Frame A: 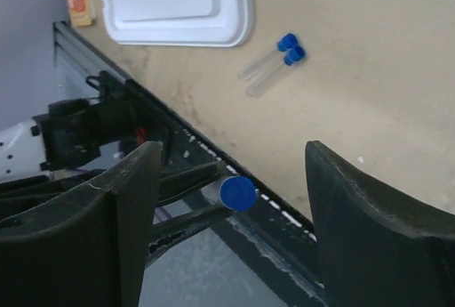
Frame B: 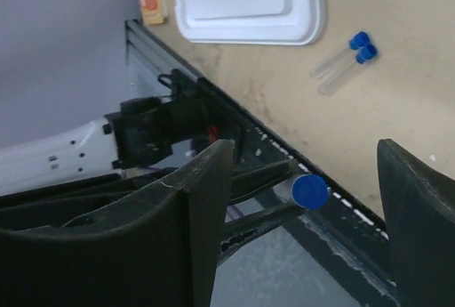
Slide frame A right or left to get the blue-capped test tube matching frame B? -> right
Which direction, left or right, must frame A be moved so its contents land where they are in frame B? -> right
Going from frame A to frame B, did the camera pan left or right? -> left
